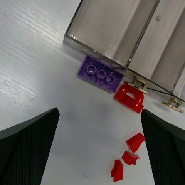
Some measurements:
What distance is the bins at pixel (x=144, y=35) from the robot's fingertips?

0.164 m

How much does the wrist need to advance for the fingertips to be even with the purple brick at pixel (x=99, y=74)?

0.078 m

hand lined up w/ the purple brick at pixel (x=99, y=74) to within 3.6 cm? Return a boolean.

true

